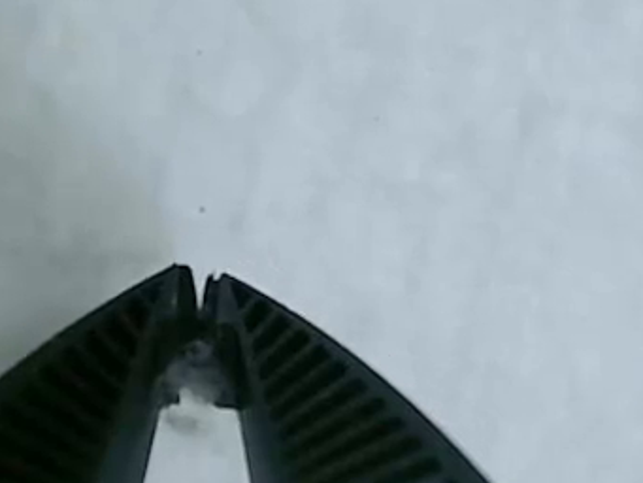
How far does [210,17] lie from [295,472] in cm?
10.5

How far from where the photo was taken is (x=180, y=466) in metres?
0.17

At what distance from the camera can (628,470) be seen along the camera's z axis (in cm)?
20.3

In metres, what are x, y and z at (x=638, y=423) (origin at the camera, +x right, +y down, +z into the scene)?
(0.070, 0.040, 0.204)

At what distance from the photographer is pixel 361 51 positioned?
0.18 metres

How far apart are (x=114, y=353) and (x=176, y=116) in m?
0.07

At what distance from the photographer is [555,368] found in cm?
19.7

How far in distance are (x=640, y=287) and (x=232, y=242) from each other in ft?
0.31

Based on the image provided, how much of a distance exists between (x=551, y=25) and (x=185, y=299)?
0.368 ft

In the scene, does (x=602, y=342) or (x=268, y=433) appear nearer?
(x=268, y=433)

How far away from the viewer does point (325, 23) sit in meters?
0.18

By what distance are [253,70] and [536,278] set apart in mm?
78

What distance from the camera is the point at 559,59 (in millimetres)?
198

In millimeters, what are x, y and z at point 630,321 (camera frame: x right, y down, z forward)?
(69, 18, 203)

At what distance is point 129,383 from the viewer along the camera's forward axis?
11.0cm

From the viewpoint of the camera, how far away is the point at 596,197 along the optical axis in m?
0.20

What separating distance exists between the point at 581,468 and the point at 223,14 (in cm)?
12.6

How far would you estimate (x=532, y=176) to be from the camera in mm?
196

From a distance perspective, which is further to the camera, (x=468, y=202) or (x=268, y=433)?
(x=468, y=202)

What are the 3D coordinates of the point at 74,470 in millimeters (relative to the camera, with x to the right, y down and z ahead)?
(-28, 26, 96)

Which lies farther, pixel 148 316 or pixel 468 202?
pixel 468 202
